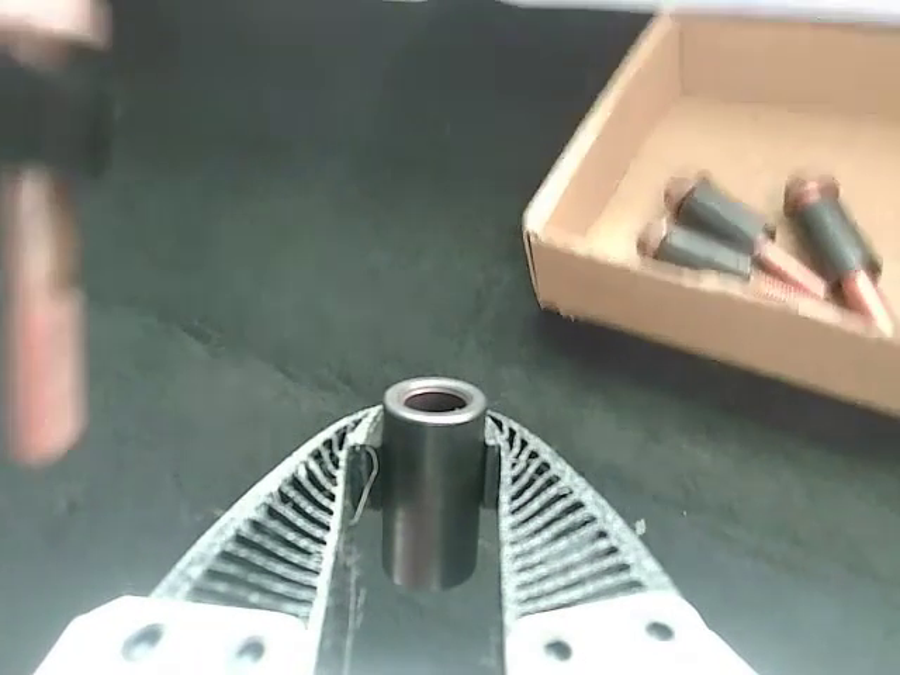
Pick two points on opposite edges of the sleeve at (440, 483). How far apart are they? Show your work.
Actual span ≈ 2.1 cm
Edge pixels: (378, 481), (484, 486)
Span in pixels = √((484 - 378)² + (486 - 481)²) = 106 px
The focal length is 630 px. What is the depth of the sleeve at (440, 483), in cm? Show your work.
Distance from the camera = focal length · actual span / span in pixels = 630 · 2.1 / 106 = 12.5 cm
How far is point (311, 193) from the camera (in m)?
0.36
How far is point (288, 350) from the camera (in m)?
0.29
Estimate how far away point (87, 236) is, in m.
0.38
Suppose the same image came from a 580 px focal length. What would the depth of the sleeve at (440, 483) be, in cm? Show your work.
Distance from the camera = focal length · actual span / span in pixels = 580 · 2.1 / 106 = 11.5 cm
